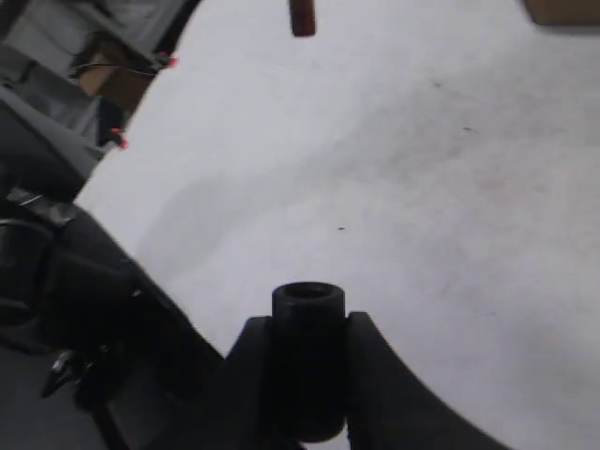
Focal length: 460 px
What is the depth value of the point at 552,352?
A) 55.8cm
B) 27.8cm
C) 112.0cm
D) 13.8cm
B
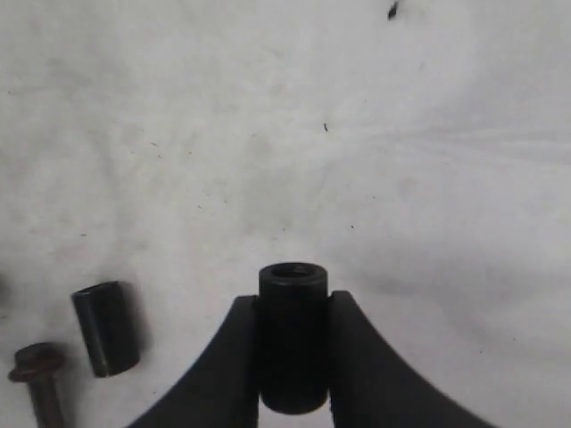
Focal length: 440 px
What is the depth value of the point at 454,114?
A) 29.7cm
B) 59.0cm
C) 117.3cm
D) 14.9cm
D
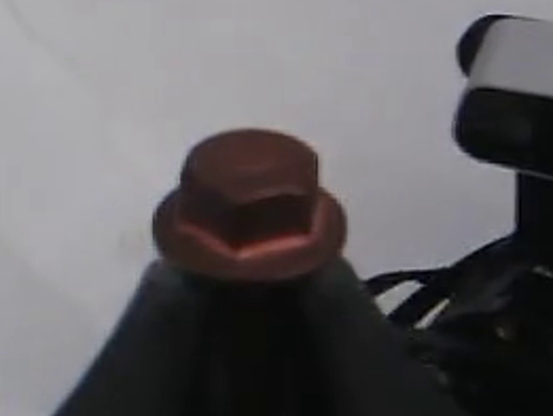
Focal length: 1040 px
What is the depth value of the bolt @ 248,206?
A) 16.1cm
B) 26.0cm
C) 10.0cm
C
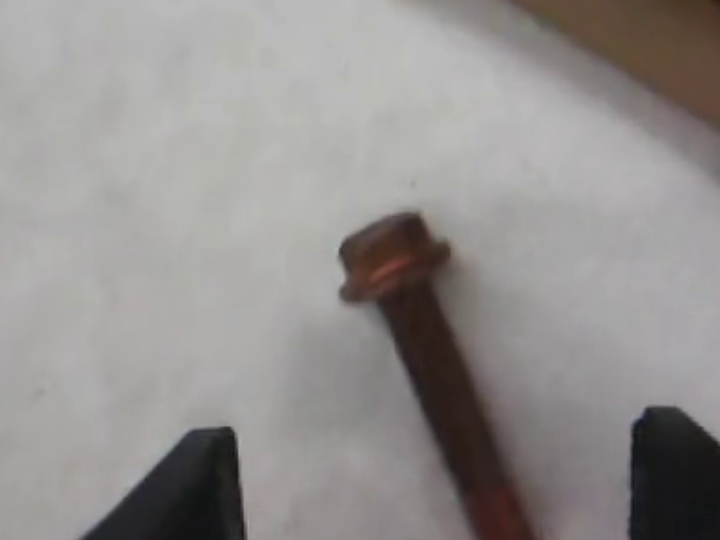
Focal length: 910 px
What is the depth value of the copper bolt @ 447,416?
A) 16.0cm
B) 62.8cm
C) 31.7cm
D) 124.3cm
A
